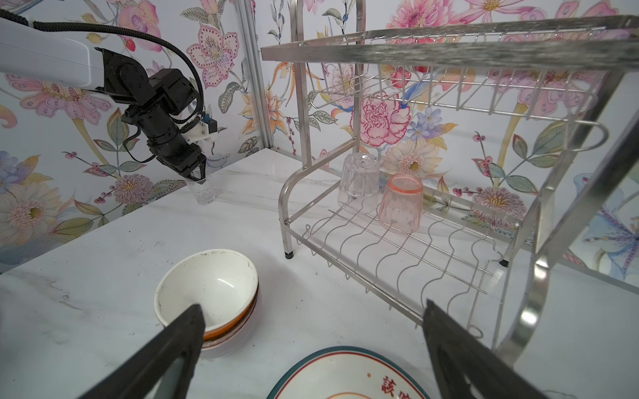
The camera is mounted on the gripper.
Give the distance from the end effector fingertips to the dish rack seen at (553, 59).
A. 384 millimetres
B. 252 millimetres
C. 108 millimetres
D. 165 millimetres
D. 165 millimetres
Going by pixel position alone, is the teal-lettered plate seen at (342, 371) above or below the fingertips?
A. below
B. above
A. below
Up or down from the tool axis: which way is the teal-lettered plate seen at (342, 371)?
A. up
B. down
B. down
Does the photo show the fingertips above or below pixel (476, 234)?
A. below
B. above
A. below
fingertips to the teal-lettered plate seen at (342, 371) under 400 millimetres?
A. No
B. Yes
B. Yes
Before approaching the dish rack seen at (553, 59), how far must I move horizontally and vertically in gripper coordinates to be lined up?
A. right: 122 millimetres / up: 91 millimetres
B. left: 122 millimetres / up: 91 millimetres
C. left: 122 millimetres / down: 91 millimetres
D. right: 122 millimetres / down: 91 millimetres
A. right: 122 millimetres / up: 91 millimetres
